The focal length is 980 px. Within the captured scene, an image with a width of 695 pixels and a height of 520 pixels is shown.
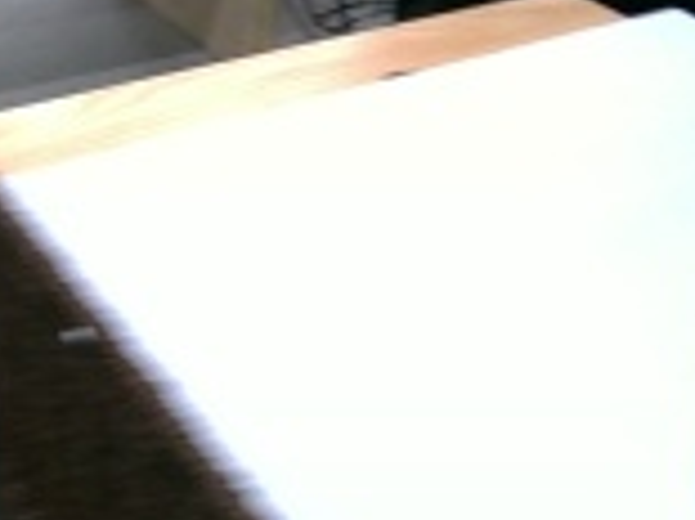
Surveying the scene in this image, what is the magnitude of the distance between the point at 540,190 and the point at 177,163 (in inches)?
7.50

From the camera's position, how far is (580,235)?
0.50 metres

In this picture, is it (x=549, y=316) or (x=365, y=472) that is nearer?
(x=365, y=472)

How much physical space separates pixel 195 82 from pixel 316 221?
0.19 meters

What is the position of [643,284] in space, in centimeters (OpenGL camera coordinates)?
(13.7, -1.2, -47.2)

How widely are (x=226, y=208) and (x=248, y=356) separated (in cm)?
10.5

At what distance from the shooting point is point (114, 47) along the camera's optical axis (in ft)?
6.40

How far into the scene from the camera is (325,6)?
203.2 cm

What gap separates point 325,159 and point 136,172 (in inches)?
3.98

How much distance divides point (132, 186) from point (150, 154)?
0.102ft

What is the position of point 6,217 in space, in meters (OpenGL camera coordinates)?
(-0.084, 0.010, -0.233)

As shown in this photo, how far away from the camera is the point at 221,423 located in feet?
1.16

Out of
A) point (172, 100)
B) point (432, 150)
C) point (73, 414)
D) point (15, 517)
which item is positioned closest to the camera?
point (73, 414)

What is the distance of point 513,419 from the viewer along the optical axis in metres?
0.38

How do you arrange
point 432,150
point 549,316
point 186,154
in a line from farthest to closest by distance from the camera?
point 432,150
point 186,154
point 549,316

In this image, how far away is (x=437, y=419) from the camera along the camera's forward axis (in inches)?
14.74

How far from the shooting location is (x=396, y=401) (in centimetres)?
38.0

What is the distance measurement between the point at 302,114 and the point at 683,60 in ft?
0.97

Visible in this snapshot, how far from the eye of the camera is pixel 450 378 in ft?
1.30

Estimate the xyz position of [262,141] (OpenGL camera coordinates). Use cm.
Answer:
(-4.7, 6.4, -52.7)

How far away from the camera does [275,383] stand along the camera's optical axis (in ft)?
1.24

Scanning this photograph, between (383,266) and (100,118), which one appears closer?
(383,266)

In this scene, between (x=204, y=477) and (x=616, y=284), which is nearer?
(x=204, y=477)
